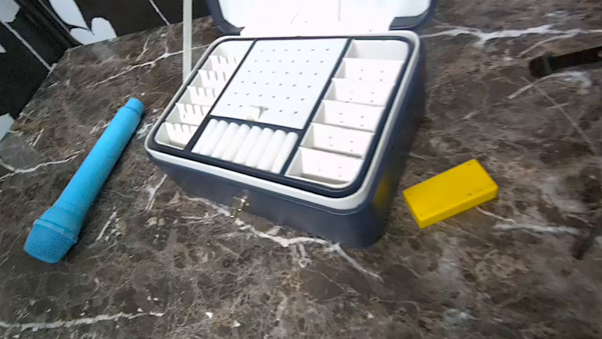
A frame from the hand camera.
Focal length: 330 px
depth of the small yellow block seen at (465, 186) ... 25 cm
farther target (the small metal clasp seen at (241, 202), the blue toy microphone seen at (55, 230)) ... the blue toy microphone
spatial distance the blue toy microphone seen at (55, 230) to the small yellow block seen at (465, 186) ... 41 cm
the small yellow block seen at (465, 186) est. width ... 3 cm
